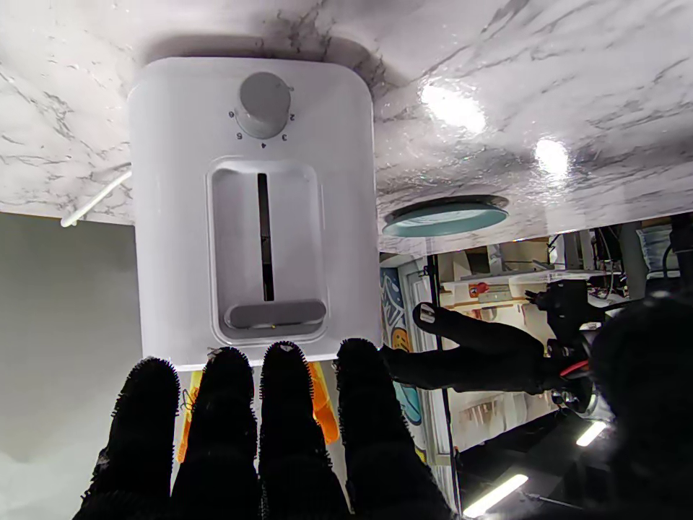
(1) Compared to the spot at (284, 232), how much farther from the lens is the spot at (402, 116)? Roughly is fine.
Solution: About 0.12 metres further away.
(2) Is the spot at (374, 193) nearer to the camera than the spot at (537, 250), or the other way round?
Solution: Looks like the spot at (374, 193).
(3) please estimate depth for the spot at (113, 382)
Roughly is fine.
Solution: The spot at (113, 382) sits about 0.63 metres away.
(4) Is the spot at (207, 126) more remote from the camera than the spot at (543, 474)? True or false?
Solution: false
